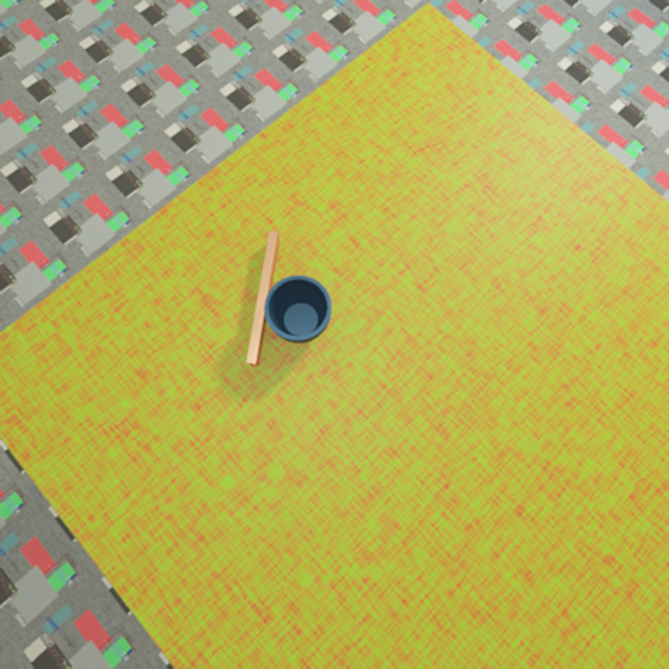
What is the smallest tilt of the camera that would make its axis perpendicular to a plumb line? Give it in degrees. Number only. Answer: 77
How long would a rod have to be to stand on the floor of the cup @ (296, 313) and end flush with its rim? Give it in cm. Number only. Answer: 5
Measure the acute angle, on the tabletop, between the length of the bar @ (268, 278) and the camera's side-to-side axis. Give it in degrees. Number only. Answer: 83
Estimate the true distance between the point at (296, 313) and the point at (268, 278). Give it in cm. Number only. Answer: 5
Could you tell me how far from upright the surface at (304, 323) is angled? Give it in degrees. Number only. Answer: 90
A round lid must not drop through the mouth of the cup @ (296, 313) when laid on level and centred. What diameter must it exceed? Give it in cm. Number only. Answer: 6
